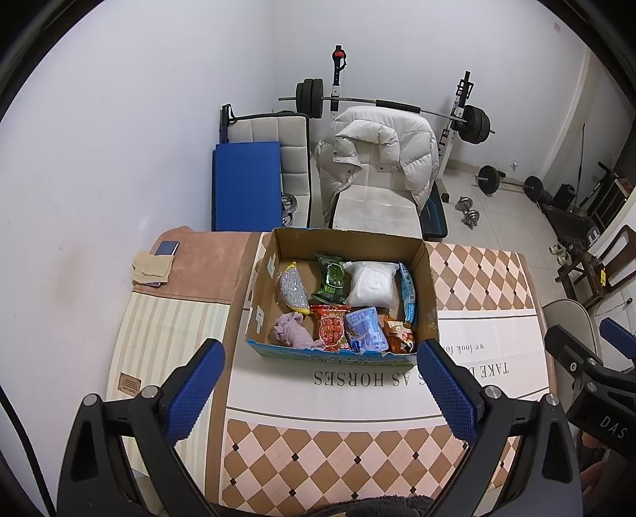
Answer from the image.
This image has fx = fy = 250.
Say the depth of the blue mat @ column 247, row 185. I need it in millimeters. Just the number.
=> 961
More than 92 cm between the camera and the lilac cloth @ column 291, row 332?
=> no
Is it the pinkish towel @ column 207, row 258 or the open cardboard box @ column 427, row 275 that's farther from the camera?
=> pinkish towel
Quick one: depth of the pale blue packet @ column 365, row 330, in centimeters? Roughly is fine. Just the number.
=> 46
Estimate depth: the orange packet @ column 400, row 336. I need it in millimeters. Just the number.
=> 439
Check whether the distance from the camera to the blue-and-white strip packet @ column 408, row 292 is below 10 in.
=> no
